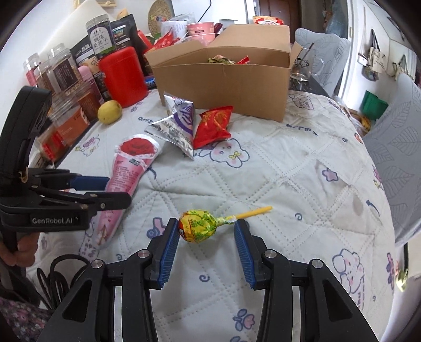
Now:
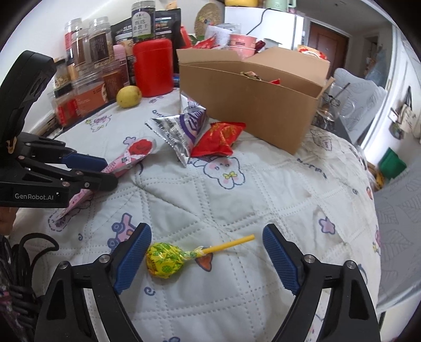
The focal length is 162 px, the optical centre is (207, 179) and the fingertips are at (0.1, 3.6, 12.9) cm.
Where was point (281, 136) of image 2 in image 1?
[266, 108]
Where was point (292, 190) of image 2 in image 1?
[291, 153]
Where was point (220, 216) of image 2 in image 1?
[240, 192]
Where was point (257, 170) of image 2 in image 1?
[256, 144]
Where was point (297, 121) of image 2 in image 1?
[278, 91]
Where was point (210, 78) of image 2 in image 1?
[185, 72]
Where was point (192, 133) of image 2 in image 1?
[189, 127]
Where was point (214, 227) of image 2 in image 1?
[240, 202]
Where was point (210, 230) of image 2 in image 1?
[238, 205]
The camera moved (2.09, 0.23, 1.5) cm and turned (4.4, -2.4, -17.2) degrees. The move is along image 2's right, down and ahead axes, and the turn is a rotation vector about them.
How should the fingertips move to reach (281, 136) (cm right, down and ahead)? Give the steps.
In image 1: (266, 108)
Lens distortion: too large to triangulate
Estimated depth ≈ 19.8 cm
Right of the camera ≈ 10.0 cm
Down from the camera ≈ -5.9 cm
Offset = (right, down, depth) − fingertips = (10.0, -5.9, 19.8) − (0.1, 3.6, 12.9) = (9.9, -9.5, 6.9) cm
Would closing now pinch that exact spot? no
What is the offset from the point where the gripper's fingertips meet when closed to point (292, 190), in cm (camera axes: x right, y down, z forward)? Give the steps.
In image 1: (291, 153)
Lens distortion: too large to triangulate
Estimated depth ≈ 15.6 cm
Right of the camera ≈ 9.1 cm
Down from the camera ≈ 1.2 cm
Offset = (right, down, depth) − fingertips = (9.1, 1.2, 15.6) − (0.1, 3.6, 12.9) = (9.0, -2.4, 2.7) cm
Would closing now pinch that exact spot? no
